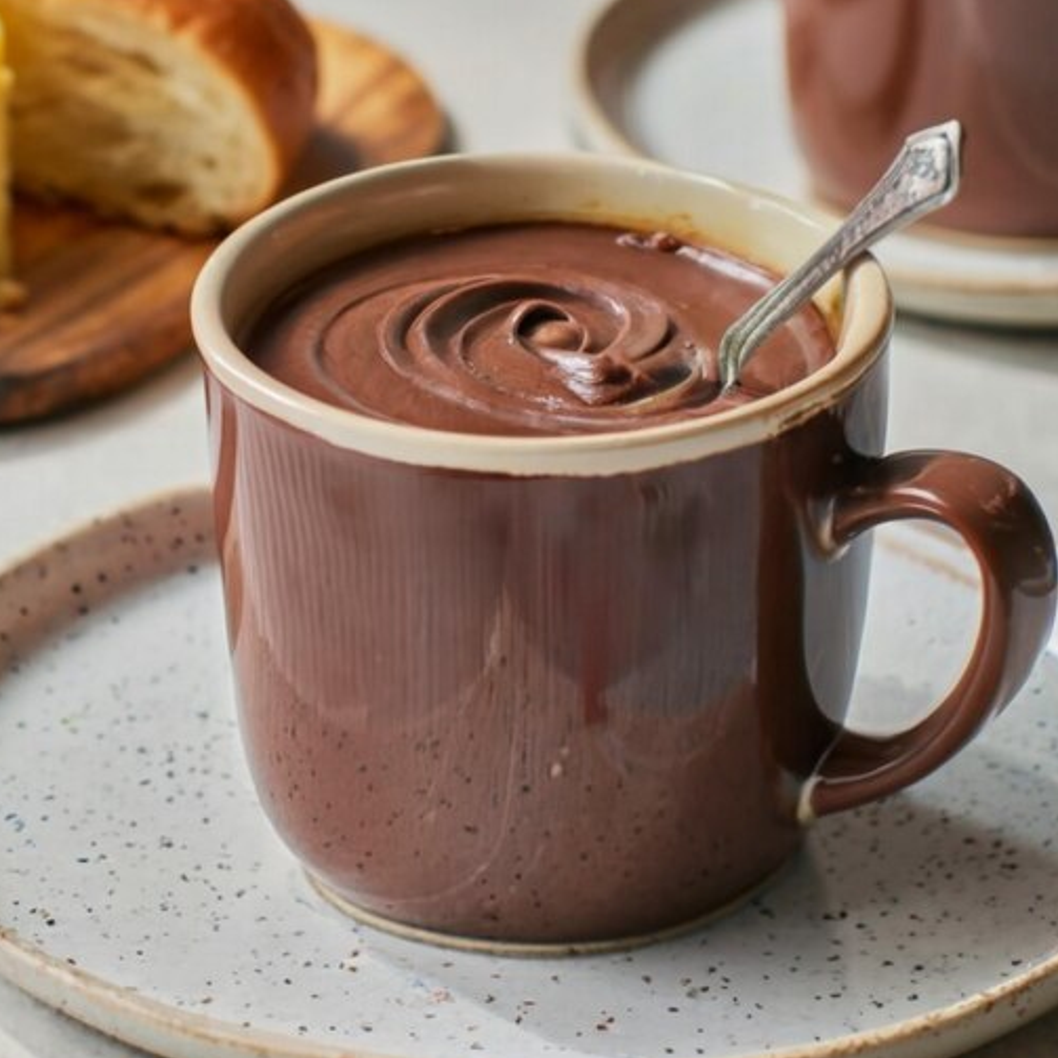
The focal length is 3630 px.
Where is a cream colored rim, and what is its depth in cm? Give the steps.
Position in the image: (526, 198)
Edges: (198, 280), (886, 306)
Apparent size = √((886 − 198)² + (306 − 280)²) = 688 px
Actual size ≈ 9.4 cm
Depth = focal length × actual size ÷ apparent size = 3630 × 9.4 ÷ 688 = 49.6 cm
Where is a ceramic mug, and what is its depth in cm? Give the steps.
Position in the image: (573, 592)
Edges: (219, 522), (1021, 680)
Apparent size = √((1021 − 219)² + (680 − 522)²) = 817 px
Actual size ≈ 10.4 cm
Depth = focal length × actual size ÷ apparent size = 3630 × 10.4 ÷ 817 = 46.2 cm
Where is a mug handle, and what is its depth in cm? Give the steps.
Position in the image: (1004, 611)
Edges: (894, 791), (983, 459)
Apparent size = √((983 − 894)² + (791 − 459)²) = 344 px
Actual size ≈ 4.3 cm
Depth = focal length × actual size ÷ apparent size = 3630 × 4.3 ÷ 344 = 45.4 cm
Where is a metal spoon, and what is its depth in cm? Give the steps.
Position in the image: (852, 238)
Edges: (718, 367), (960, 137)
Apparent size = √((960 − 718)² + (367 − 137)²) = 334 px
Actual size ≈ 4.3 cm
Depth = focal length × actual size ÷ apparent size = 3630 × 4.3 ÷ 334 = 46.7 cm
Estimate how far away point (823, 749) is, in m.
0.484
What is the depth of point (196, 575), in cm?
56.1
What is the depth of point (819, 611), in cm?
47.0
